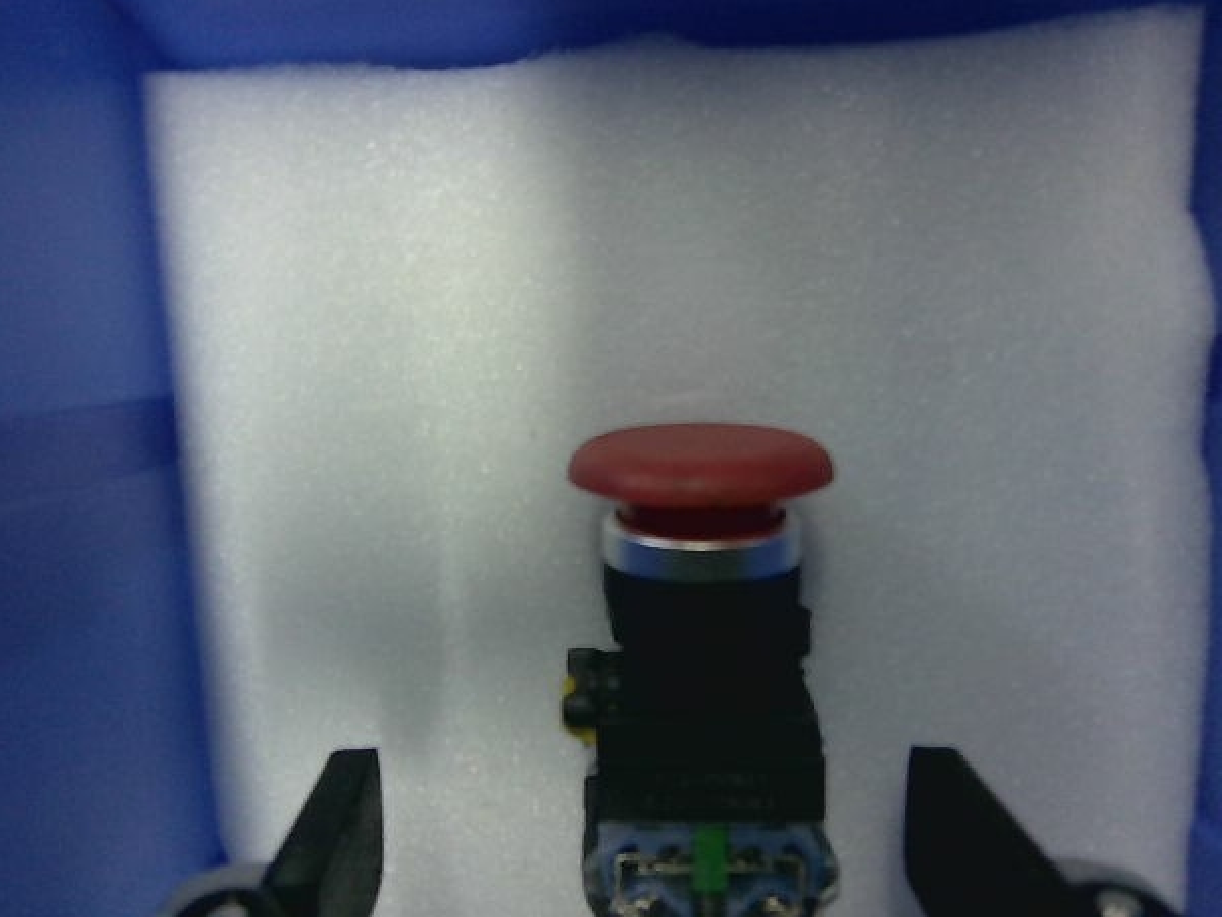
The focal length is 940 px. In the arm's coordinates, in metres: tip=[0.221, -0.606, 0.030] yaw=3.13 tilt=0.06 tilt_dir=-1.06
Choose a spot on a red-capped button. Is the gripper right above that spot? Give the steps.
Red-capped button: pixel (701, 617)
Spot straight below the gripper: (653, 773)
Gap right in the image ≈ 0.007 m
Gap up in the image ≈ 0.034 m
Image right, in the arm's axes = (cos(yaw), sin(yaw)) = (cos(3.13), sin(3.13)) = (-1.000, 0.012)
Image up, in the arm's axes = (-sin(yaw), cos(yaw)) = (-0.012, -1.000)
Move = gap right × image right + gap up × image up = 0.007 × (-1.000, 0.012) + 0.034 × (-0.012, -1.000) = (-0.007, -0.034) m
New position = tip + move = (0.221, -0.606) + (-0.007, -0.034) = (0.214, -0.640) m
Distance to move = √((-0.007)² + (-0.034)²) = 0.035 m
Lined up (within 0.02 m)? 0.035 ≥ 0.02, so no
